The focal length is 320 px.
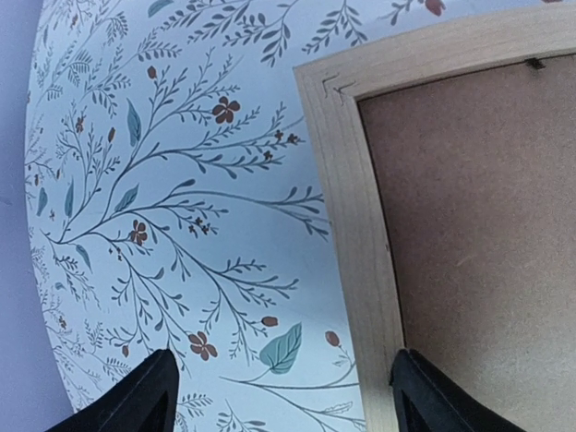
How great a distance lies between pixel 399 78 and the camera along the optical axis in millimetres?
90

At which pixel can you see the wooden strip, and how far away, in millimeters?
(362,224), 99 millimeters

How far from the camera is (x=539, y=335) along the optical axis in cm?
8.0

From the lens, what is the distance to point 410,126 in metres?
0.10

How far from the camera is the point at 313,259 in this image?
13.2cm

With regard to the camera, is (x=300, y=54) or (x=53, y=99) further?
(x=53, y=99)

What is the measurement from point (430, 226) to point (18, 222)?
1.202 ft

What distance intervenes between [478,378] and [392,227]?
0.216 ft

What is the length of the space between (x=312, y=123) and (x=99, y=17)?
0.22 metres

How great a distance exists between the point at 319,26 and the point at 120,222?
0.16 m

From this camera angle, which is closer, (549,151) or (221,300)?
(549,151)

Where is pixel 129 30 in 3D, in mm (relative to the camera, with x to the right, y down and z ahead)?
(-108, -126, 170)

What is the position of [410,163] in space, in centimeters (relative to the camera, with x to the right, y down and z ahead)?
(4.0, -1.7, 9.6)

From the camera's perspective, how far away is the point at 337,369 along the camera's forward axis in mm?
132

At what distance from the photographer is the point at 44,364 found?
0.825ft

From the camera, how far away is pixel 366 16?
0.11m

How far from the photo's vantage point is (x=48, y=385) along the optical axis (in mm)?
251
